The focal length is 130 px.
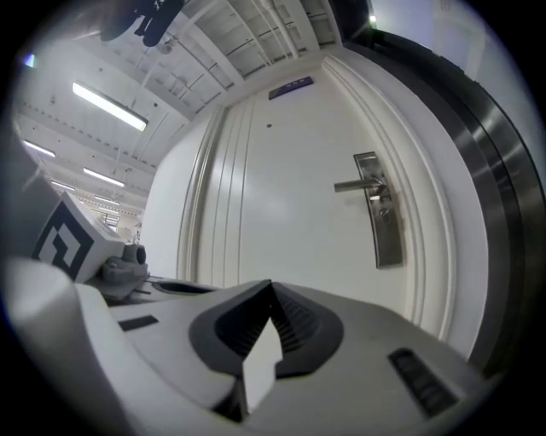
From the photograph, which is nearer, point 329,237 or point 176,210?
point 329,237

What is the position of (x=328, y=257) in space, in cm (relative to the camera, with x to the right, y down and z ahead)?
(15.1, 11.1, 31.8)

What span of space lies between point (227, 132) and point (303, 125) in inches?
21.09

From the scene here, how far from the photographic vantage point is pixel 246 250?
0.440m

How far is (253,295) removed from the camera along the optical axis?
0.092m

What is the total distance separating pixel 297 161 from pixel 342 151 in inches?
6.25

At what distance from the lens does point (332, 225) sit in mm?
335

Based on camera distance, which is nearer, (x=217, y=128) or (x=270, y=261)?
(x=270, y=261)

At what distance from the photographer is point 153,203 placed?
1094 mm

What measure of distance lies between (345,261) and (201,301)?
334 millimetres

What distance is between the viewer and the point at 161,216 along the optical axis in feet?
2.791

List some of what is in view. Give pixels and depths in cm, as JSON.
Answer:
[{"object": "handle", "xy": [358, 184], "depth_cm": 26.5}]

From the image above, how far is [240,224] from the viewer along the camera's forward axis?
48.2 centimetres

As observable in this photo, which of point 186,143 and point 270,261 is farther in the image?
point 186,143

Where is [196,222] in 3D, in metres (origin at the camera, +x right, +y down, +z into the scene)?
(-0.383, 0.032, 0.592)

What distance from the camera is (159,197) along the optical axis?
1.003 meters

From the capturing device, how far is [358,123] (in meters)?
0.354

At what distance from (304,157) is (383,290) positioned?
18.32 inches
